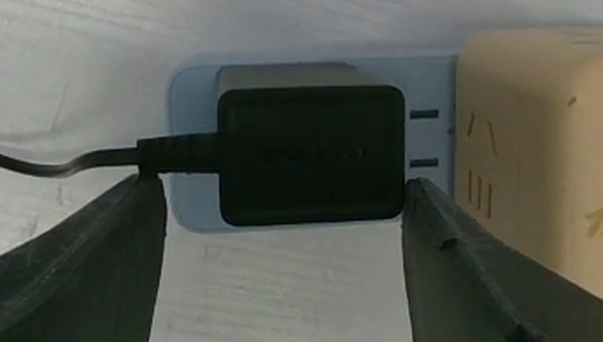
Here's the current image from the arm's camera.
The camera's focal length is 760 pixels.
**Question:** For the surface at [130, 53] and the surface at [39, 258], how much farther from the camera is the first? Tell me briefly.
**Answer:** Depth-wise, the surface at [130, 53] exceeds the surface at [39, 258] by 107 millimeters.

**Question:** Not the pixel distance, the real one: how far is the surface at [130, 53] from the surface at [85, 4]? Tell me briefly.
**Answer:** The surface at [130, 53] and the surface at [85, 4] sit about 18 millimeters from each other.

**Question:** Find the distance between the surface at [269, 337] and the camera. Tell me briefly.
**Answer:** In this image, the depth of the surface at [269, 337] is roughly 234 millimeters.

